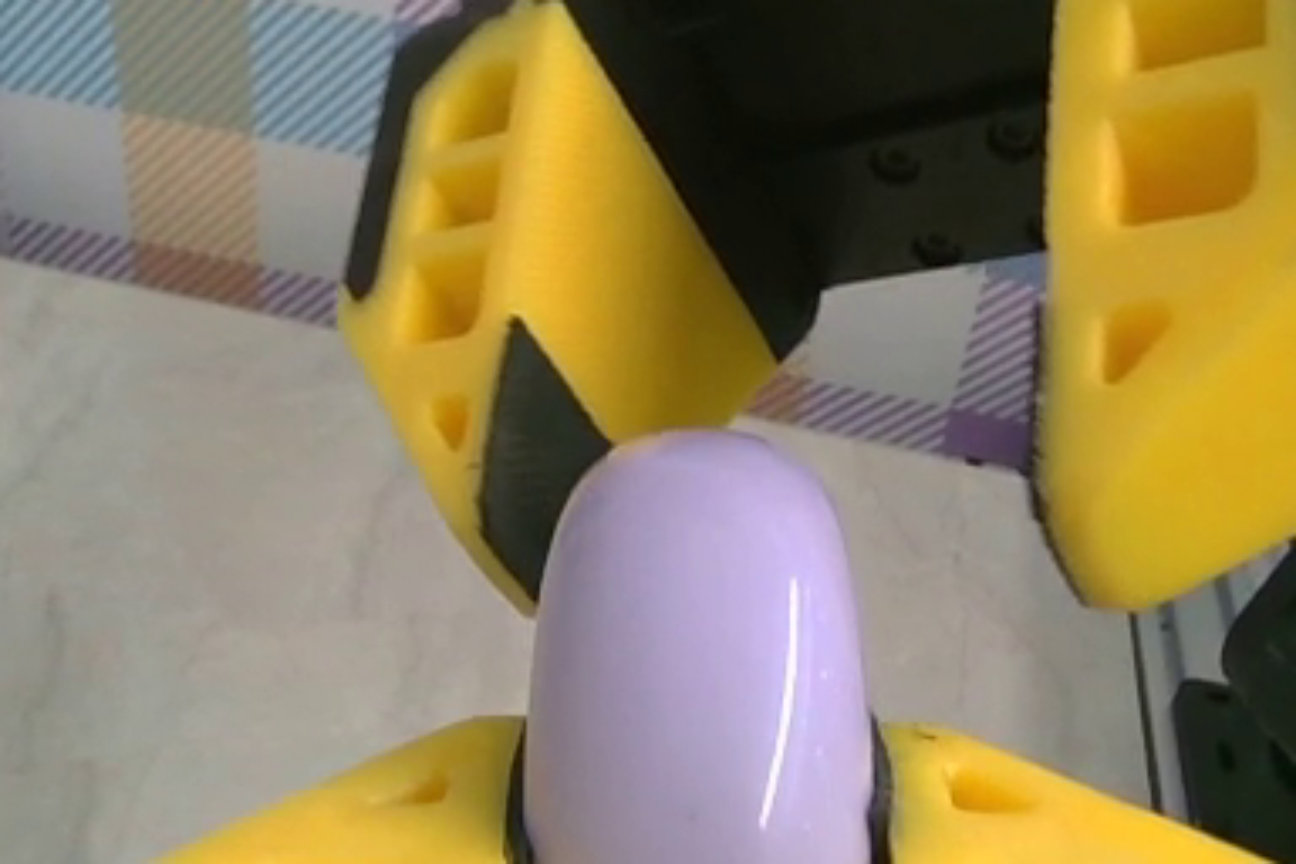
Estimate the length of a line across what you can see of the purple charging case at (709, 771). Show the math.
Real size ≈ 1.9 cm
Edges: (524, 771), (872, 771)
Size in the image = 872 - 524 = 348 px
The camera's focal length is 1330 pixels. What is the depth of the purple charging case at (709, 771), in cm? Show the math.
Distance = focal length × real size / size in the image = 1330 × 1.9 / 348 = 7.3 cm
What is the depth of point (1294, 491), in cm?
9.6
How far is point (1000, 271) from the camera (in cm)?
74.3
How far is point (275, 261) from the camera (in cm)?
84.1
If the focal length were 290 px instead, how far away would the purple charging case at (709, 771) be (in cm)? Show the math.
Distance = focal length × real size / size in the image = 290 × 1.9 / 348 = 1.6 cm
